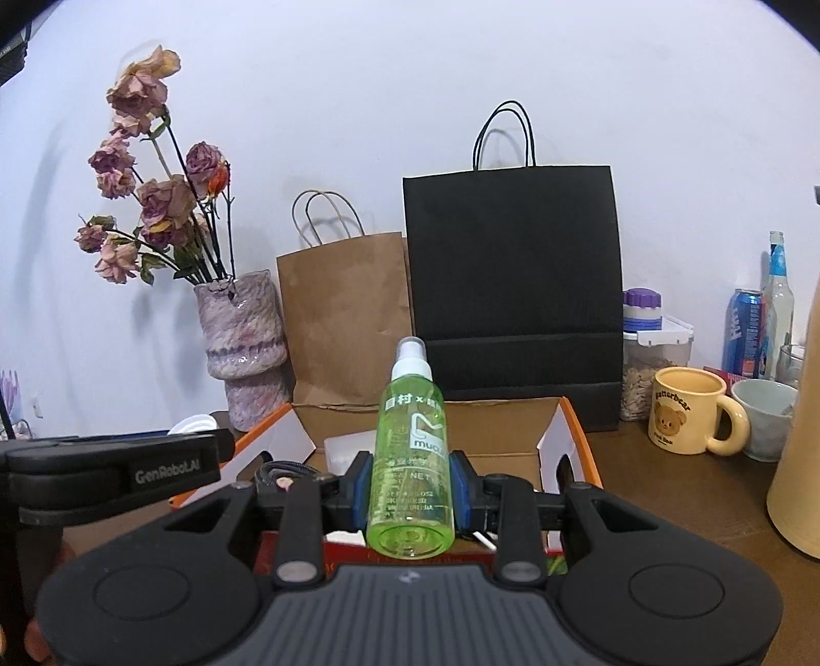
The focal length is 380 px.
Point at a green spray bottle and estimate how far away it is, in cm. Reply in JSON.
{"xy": [411, 498], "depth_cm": 11.5}
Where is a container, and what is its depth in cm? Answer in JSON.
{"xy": [647, 350], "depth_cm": 41.8}
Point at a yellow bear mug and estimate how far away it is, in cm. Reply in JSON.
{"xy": [690, 398], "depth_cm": 33.6}
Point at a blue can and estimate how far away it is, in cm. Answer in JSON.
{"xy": [736, 361], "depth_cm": 45.6}
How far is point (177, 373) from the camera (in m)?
0.722
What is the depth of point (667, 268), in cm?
47.9
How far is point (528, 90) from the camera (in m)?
0.436
